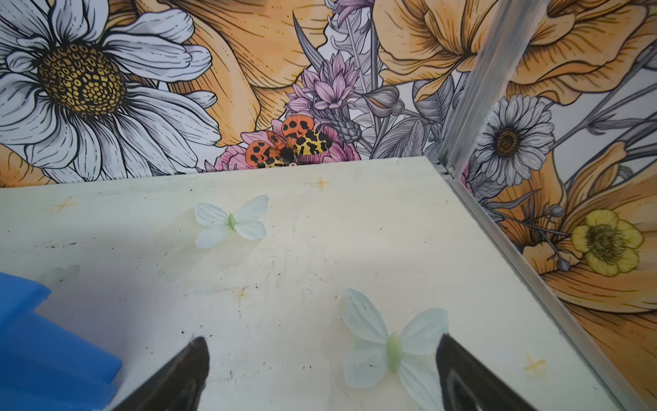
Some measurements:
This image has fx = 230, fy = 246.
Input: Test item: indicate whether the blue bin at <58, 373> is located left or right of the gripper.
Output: left
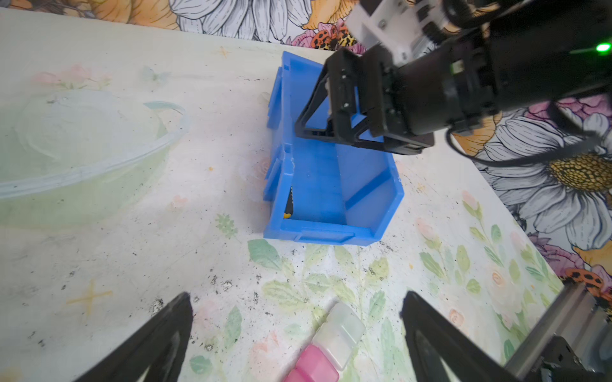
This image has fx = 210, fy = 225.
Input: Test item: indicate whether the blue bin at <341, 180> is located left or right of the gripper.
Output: right
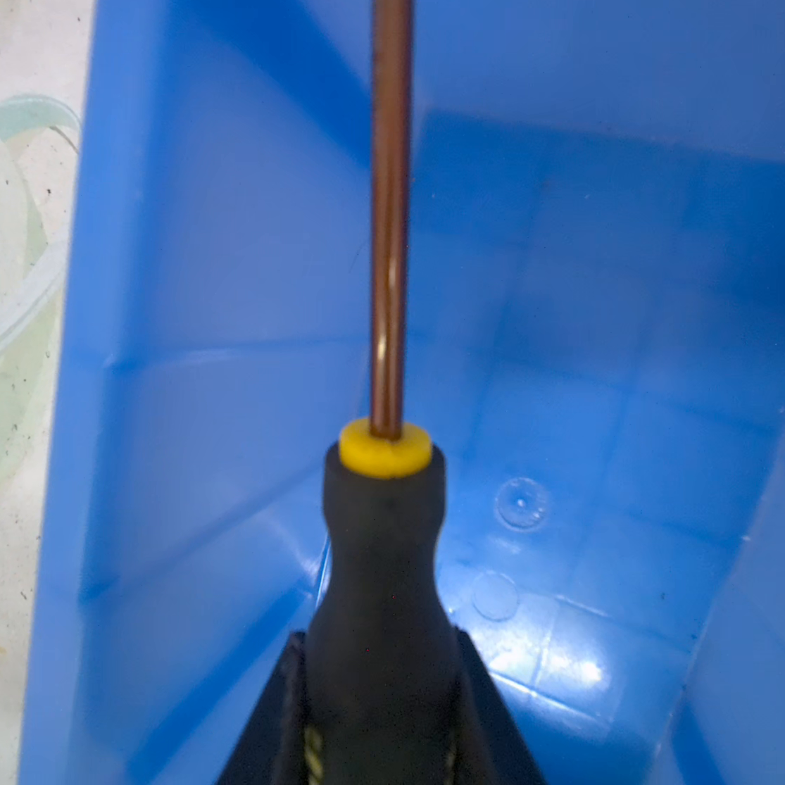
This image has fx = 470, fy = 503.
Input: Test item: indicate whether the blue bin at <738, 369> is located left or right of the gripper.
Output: right
